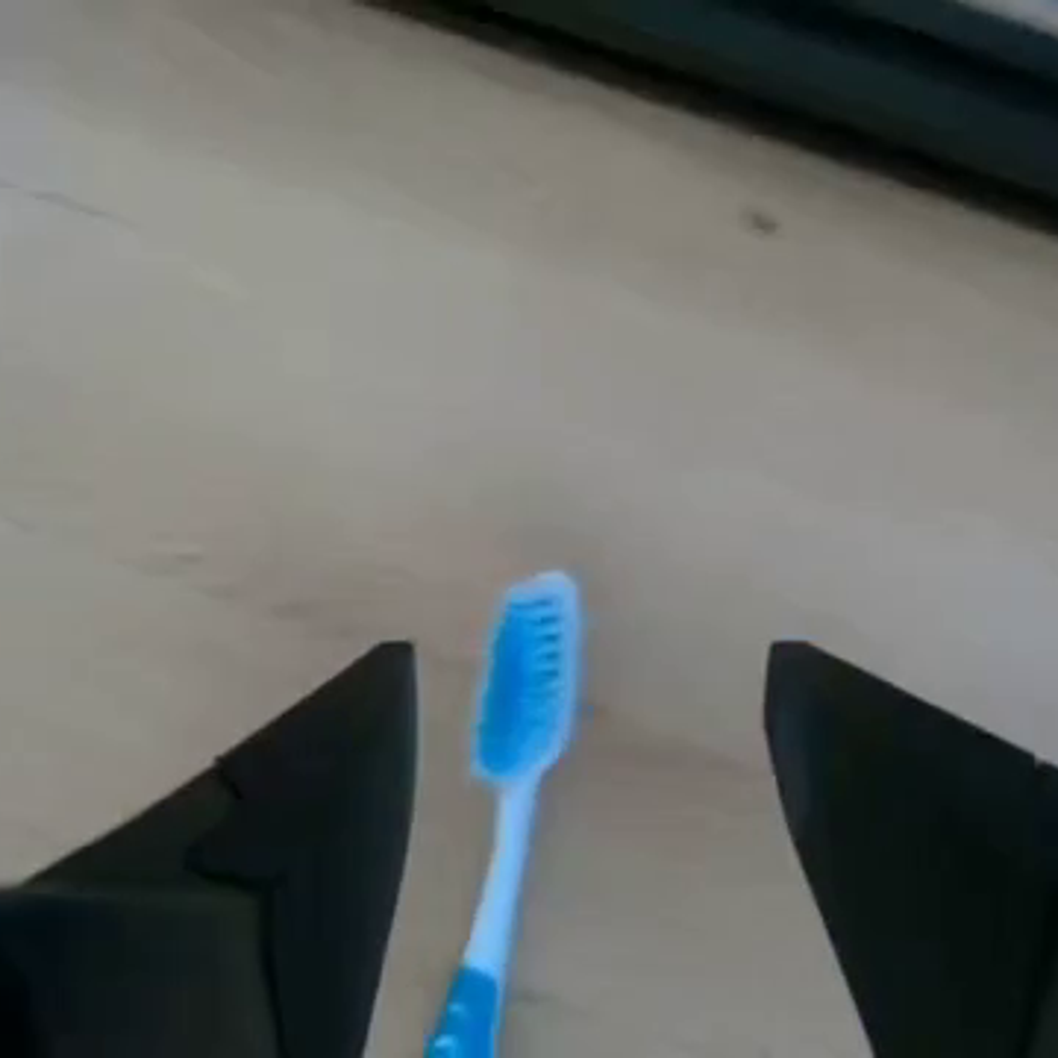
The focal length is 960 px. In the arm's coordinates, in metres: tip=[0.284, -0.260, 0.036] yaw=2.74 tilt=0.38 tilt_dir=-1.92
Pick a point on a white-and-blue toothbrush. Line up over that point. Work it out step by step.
White-and-blue toothbrush: pixel (533, 671)
Spot straight below the gripper: (583, 640)
Gap right in the picture ≈ -0.008 m
Gap up in the picture ≈ -0.004 m
Picture right, in the arm's axes = (cos(yaw), sin(yaw)) = (cos(2.74), sin(2.74)) = (-0.920, 0.391)
Picture up, in the arm's axes = (-sin(yaw), cos(yaw)) = (-0.391, -0.920)
Move = gap right × picture right + gap up × picture up = -0.008 × (-0.920, 0.391) + (-0.004) × (-0.391, -0.920) = (0.009, 0.001) m
Goal = tip + move = (0.284, -0.260) + (0.009, 0.001) = (0.293, -0.259) m
Length of the move = √(0.009² + 0.001²) = 0.009 m
Lined up before moving (within 0.02 m)? 0.009 < 0.02, so yes
